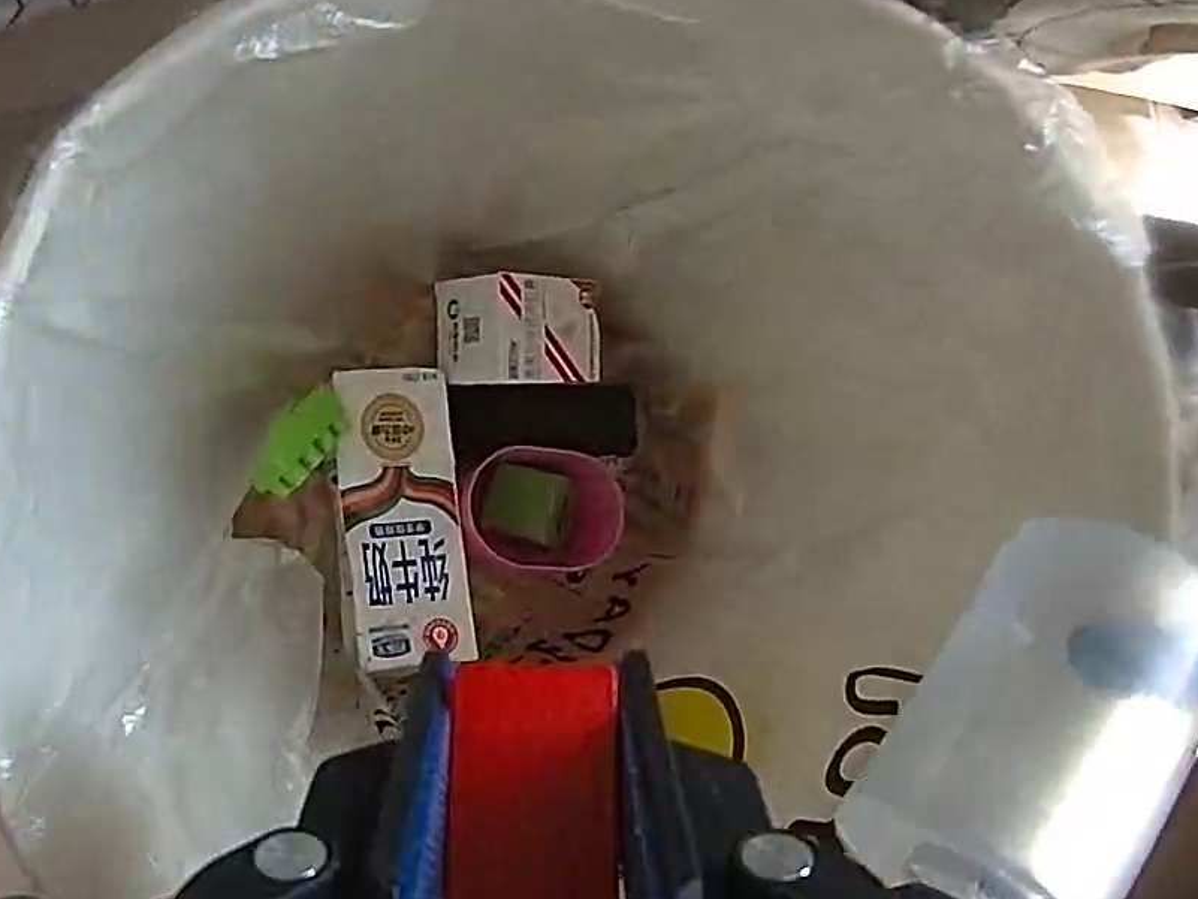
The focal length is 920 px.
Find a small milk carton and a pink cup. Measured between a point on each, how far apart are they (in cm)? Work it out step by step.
Small milk carton: pixel (395, 467), depth: about 35.8 cm
Pink cup: pixel (594, 500), depth: about 38.0 cm
Offset in the image plane: about 8.1 cm
Depth offset = 38.0 - 35.8 = 2.2 cm
Total distance = sqrt(offset in the image plane^2 + depth offset^2) = sqrt(8.1^2 + 2.2^2) = 8.4 cm
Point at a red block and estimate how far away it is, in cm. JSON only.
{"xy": [528, 872], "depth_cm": 9.8}
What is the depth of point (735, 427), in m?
0.363
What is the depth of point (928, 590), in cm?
25.3
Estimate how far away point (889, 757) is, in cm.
12.2
